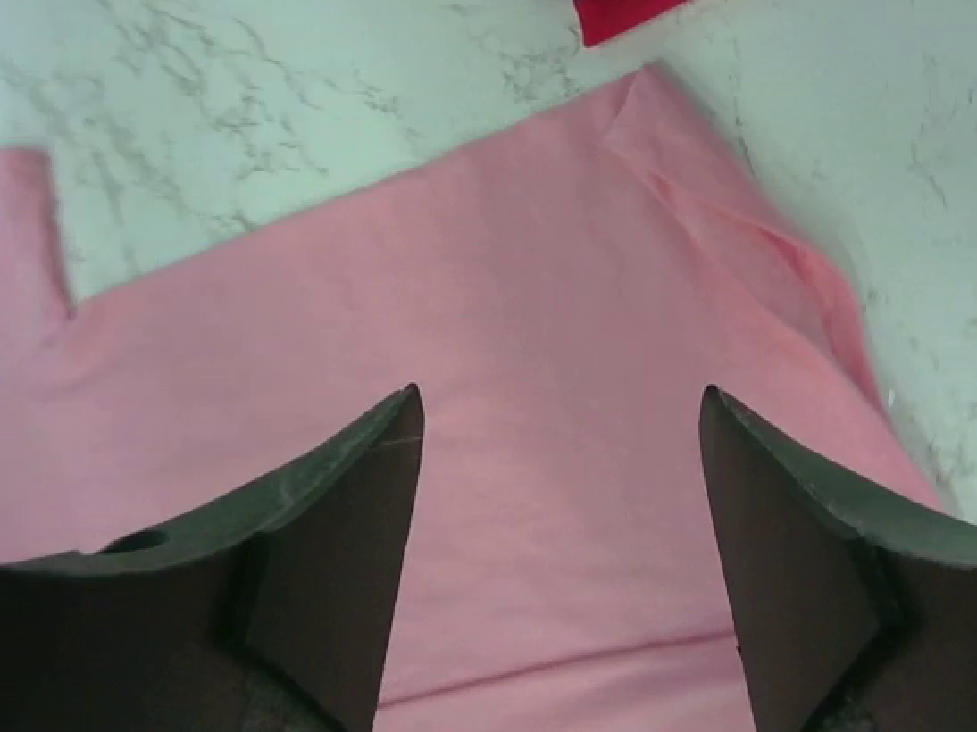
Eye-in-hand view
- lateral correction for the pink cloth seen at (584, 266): Right
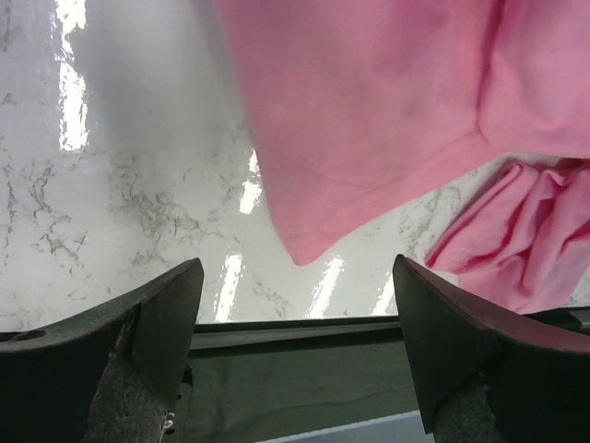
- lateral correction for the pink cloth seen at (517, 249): Right
